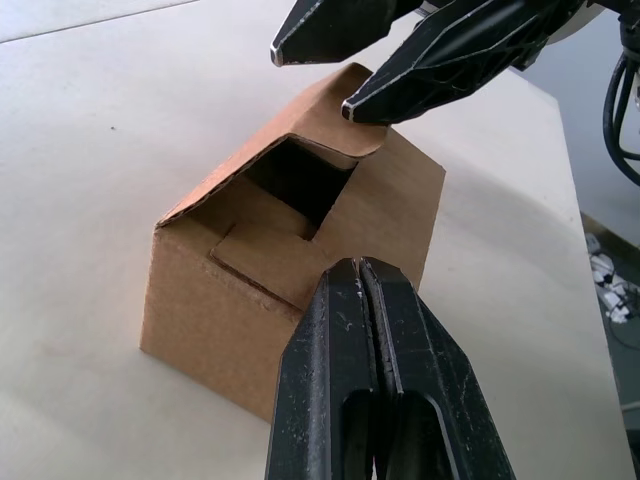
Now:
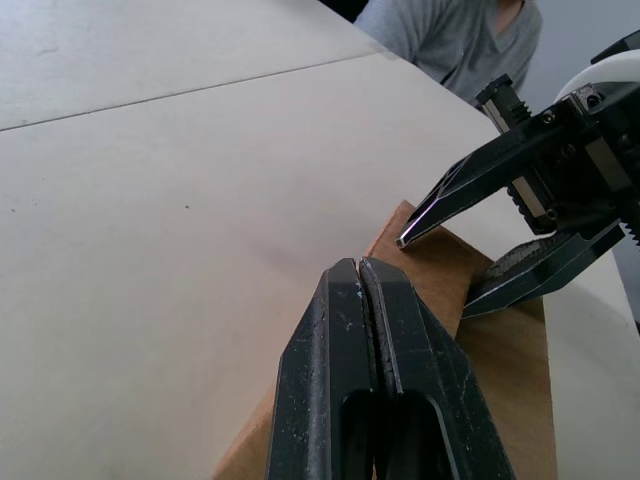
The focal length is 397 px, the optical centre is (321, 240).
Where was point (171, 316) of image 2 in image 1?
[97, 220]
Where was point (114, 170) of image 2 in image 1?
[34, 96]
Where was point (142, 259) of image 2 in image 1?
[67, 174]
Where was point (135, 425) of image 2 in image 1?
[64, 305]
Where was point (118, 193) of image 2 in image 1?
[40, 117]
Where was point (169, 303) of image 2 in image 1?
[95, 210]
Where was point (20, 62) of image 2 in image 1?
out of view
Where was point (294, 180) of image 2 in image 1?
[225, 99]
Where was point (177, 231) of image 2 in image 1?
[102, 149]
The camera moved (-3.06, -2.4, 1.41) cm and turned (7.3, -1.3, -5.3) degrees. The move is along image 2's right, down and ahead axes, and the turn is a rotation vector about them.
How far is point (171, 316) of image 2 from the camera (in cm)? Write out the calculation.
In image 1: (97, 220)
Lens distortion: small
Corrected for the turn = (97, 220) rotated by (-7.3, 1.3, 5.3) degrees = (109, 251)
Shift in y = 251 − 316 = -65 px
Pixels from centre = 251 − 240 = 11 px
Depth = (focal length × move down − pixels from centre × move ahead) ÷ shift = (397 × (-2.4) − 11 × 1.41) ÷ (-65) = (-952.8 − 15.51) ÷ (-65) = -968.31 ÷ (-65) = 14.9 cm
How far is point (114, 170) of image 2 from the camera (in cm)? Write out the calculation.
In image 1: (34, 96)
Lens distortion: small
Corrected for the turn = (34, 96) rotated by (-7.3, 1.3, 5.3) degrees = (70, 129)
Shift in x = 70 − 114 = -44 px
Pixels from centre = 70 − 321 = -251 px
Depth = (focal length × move right − pixels from centre × move ahead) ÷ shift = (397 × (-3.06) − (-251) × 1.41) ÷ (-44) = (-1214.82 − (-353.91)) ÷ (-44) = -860.91 ÷ (-44) = 19.6 cm
